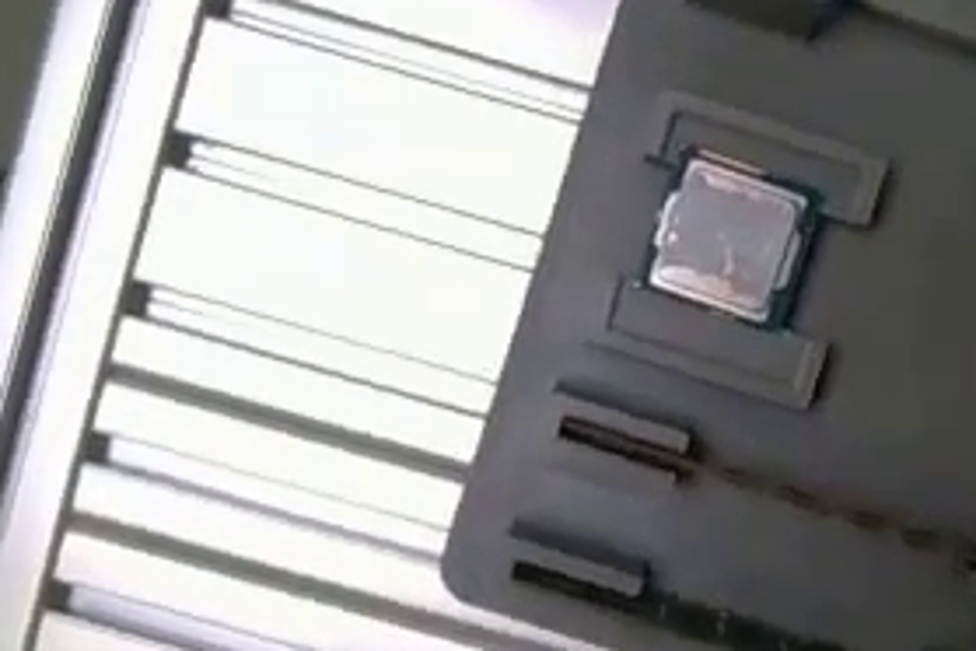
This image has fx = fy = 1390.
- width (the processor chip at pixel (736, 225)): 35 mm
- Euclidean distance the grey parts tray at pixel (900, 470) to the processor chip at pixel (736, 225): 74 mm
